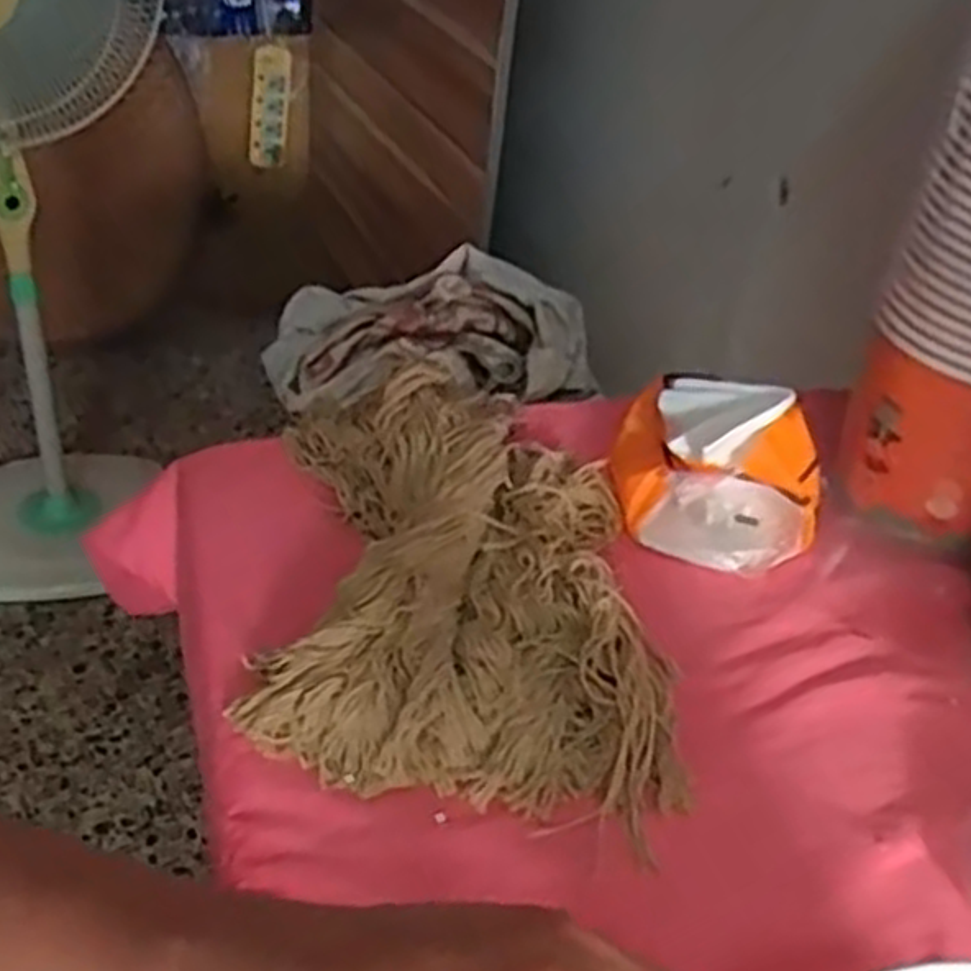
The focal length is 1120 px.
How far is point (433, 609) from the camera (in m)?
0.645
